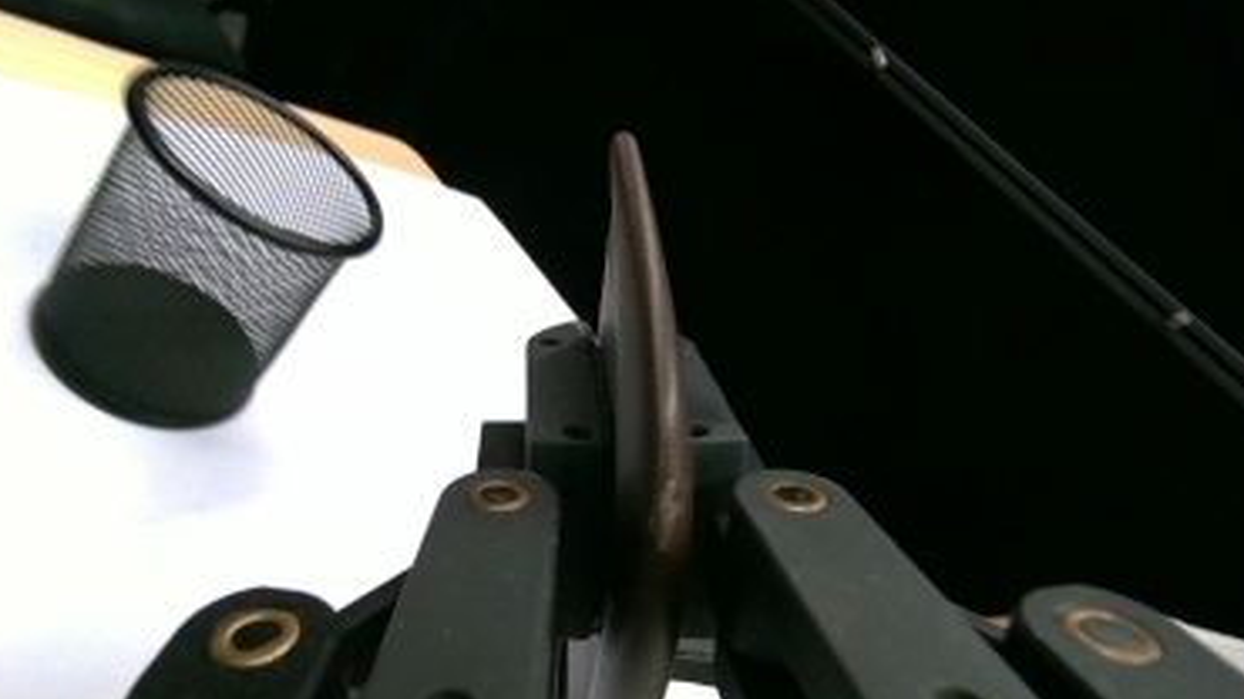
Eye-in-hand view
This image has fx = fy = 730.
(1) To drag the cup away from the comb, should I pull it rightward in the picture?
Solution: no
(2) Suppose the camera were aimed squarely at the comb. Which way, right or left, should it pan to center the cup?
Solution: left
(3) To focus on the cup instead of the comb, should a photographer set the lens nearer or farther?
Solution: farther
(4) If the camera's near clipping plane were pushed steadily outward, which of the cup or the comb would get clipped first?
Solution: the comb
